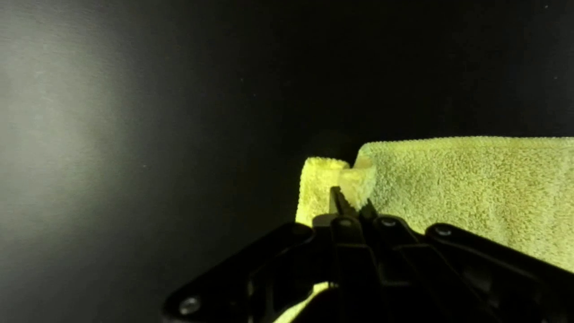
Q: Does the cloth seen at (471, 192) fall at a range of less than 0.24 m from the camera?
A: Yes
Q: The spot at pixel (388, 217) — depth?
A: Roughly 13.0 cm.
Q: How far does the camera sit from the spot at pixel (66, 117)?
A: Approximately 16.9 cm.
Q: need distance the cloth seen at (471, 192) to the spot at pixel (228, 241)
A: approx 14.2 cm
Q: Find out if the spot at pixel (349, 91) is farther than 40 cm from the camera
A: No
